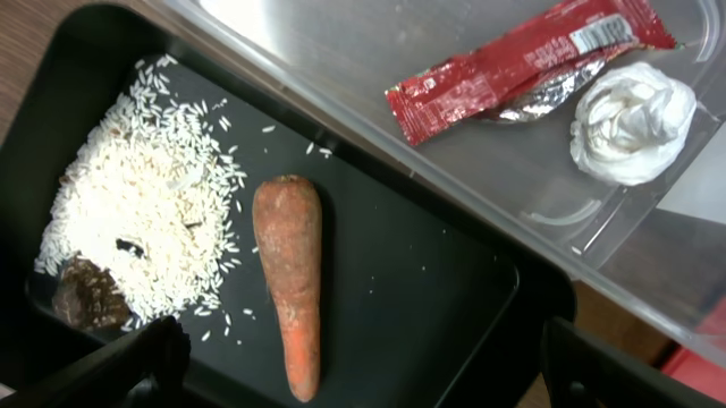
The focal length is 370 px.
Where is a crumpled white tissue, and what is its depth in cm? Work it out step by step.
Pixel: (633, 119)
Edge pixels: (581, 99), (679, 152)
Size in pixels = √((679 - 581)² + (152 - 99)²) = 111 px
Real size ≈ 4.8 cm
Distance = focal length × real size / size in pixels = 370 × 4.8 / 111 = 16.0 cm
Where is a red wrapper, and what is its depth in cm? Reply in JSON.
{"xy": [512, 68], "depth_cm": 17.5}
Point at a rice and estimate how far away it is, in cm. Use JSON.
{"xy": [137, 210], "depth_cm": 20.1}
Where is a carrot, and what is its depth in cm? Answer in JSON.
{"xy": [293, 278], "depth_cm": 18.3}
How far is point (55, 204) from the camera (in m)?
0.20
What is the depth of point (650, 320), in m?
0.22
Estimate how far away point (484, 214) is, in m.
0.21
